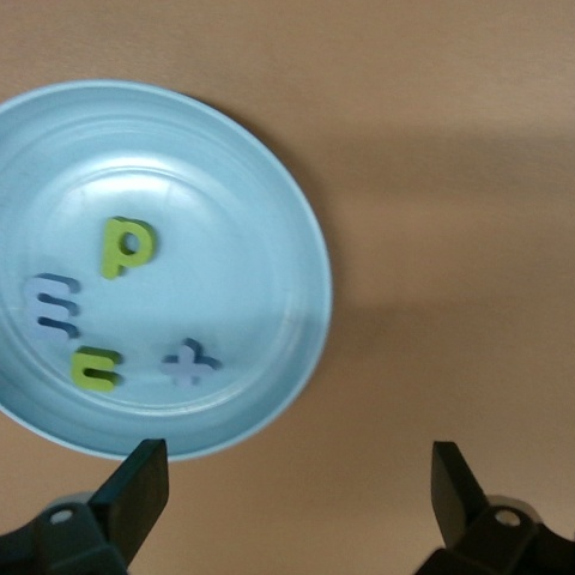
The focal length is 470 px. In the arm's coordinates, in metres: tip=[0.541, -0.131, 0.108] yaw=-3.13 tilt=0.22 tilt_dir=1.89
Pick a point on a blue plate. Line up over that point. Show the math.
Blue plate: pixel (137, 274)
Going straight down, the gripper lands at: (297, 356)
Error right in the picture ~ -0.084 m
Error up in the picture ~ 0.045 m
Picture right, in the arm's axes = (cos(yaw), sin(yaw)) = (cos(-3.13), sin(-3.13)) = (-1.000, -0.012)
Picture up, in the arm's axes = (-sin(yaw), cos(yaw)) = (0.012, -1.000)
Move = error right * picture right + error up * picture up = -0.084 * (-1.000, -0.012) + 0.045 * (0.012, -1.000) = (0.085, -0.044) m
Target = tip + move = (0.541, -0.131) + (0.085, -0.044) = (0.626, -0.175) m
Distance to move = sqrt(0.085**2 + (-0.044)**2) = 0.096 m
Lined up already (within 0.02 m)? 0.096 >= 0.02, so no
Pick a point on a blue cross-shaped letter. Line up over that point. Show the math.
Blue cross-shaped letter: pixel (187, 365)
Going straight down, the gripper lands at: (297, 356)
Error right in the picture ~ -0.062 m
Error up in the picture ~ -0.008 m
Picture right, in the arm's axes = (cos(yaw), sin(yaw)) = (cos(-3.13), sin(-3.13)) = (-1.000, -0.012)
Picture up, in the arm's axes = (-sin(yaw), cos(yaw)) = (0.012, -1.000)
Move = error right * picture right + error up * picture up = -0.062 * (-1.000, -0.012) + (-0.008) * (0.012, -1.000) = (0.062, 0.009) m
Target = tip + move = (0.541, -0.131) + (0.062, 0.009) = (0.603, -0.122) m
Distance to move = sqrt(0.062**2 + 0.009**2) = 0.063 m
Lined up already (within 0.02 m)? 0.063 >= 0.02, so no
